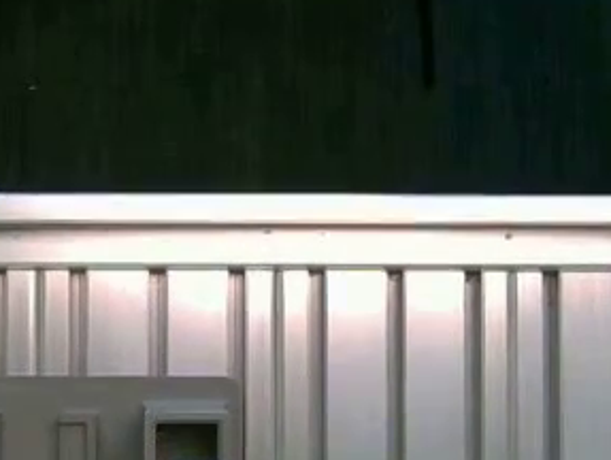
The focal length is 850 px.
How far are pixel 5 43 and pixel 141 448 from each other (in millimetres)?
969

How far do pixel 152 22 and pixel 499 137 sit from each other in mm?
544

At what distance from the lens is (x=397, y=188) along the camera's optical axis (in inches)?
51.14

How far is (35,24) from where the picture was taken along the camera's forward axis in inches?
48.15

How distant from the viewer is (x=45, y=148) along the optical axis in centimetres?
120.5

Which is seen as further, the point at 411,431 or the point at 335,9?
the point at 335,9

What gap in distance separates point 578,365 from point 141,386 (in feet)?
0.72

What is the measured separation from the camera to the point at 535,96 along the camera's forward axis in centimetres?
136.2

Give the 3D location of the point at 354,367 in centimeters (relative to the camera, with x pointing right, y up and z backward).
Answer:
(2.4, -6.9, -42.7)

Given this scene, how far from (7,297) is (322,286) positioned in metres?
0.16

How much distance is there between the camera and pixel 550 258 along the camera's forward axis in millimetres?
450

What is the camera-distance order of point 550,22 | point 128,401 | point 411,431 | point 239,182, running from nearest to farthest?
point 128,401
point 411,431
point 239,182
point 550,22

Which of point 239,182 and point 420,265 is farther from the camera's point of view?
point 239,182

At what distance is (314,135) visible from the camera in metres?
1.28

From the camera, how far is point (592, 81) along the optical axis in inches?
54.52

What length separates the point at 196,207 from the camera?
42.2 centimetres

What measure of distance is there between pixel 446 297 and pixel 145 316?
15.1 centimetres

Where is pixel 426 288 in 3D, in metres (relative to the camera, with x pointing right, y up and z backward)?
(0.060, -0.030, -0.438)

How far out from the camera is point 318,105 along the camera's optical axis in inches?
50.67

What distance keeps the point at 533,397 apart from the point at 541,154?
0.96m

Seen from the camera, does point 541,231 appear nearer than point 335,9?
Yes

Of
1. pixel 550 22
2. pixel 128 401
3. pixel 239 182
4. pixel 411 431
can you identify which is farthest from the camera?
pixel 550 22

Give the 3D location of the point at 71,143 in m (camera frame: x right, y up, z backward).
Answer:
(-0.339, 0.126, -1.212)
